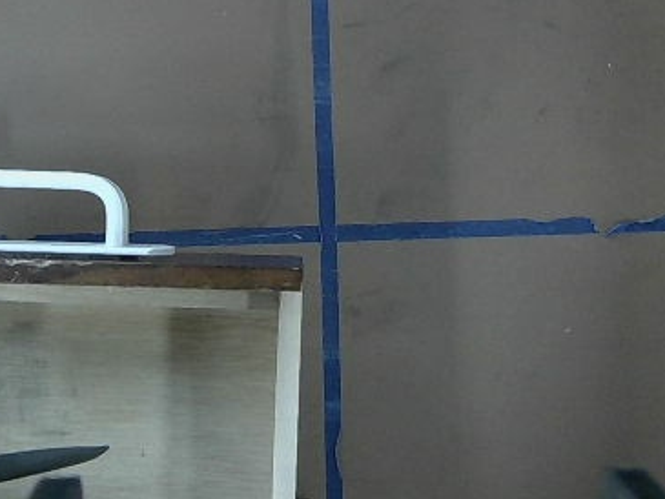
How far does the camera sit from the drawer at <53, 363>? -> Approx. 37.9 cm
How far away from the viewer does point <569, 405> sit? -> Approx. 52.0 cm
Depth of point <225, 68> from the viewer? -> Approx. 47.7 cm
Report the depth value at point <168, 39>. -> Approx. 47.3 cm
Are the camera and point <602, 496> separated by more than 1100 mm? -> No
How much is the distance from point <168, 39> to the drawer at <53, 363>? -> Approx. 19.9 cm
